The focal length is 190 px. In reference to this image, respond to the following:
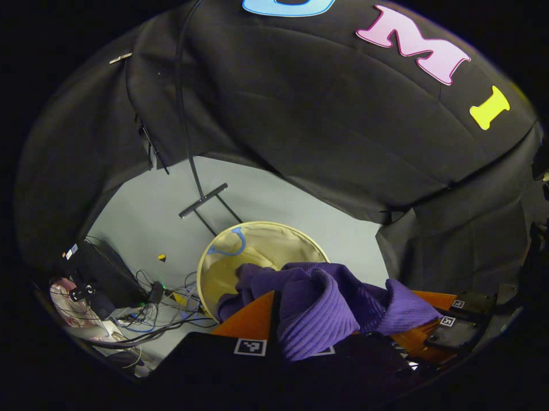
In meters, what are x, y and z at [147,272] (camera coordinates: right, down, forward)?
(-0.616, 0.360, 0.671)

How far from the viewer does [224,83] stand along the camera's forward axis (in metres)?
0.535

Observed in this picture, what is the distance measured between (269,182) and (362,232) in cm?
64.1

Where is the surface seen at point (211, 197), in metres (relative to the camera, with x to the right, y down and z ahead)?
(-0.332, -0.047, 0.928)

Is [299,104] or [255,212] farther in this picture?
[255,212]

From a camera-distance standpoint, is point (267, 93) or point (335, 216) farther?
point (335, 216)

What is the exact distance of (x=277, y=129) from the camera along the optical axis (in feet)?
2.255

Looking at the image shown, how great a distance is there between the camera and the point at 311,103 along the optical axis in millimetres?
529

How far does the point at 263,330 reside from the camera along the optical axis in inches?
2.94

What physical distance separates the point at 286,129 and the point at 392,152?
42.5 cm

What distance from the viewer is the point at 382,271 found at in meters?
0.865

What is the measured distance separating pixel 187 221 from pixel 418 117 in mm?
1099

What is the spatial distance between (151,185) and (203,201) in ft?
1.262

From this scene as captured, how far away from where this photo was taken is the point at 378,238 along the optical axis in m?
0.975

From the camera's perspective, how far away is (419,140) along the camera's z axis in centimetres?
45.4

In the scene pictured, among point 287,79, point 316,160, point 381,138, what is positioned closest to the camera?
point 287,79

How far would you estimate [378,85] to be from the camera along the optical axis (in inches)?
15.11

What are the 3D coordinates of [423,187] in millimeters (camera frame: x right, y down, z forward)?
(668, -97, 621)

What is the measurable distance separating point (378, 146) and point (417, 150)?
15.9cm

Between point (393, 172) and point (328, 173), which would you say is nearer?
point (393, 172)

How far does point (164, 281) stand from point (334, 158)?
3.236ft

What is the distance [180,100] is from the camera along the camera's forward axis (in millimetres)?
374

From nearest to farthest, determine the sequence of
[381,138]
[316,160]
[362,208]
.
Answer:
[381,138] < [316,160] < [362,208]
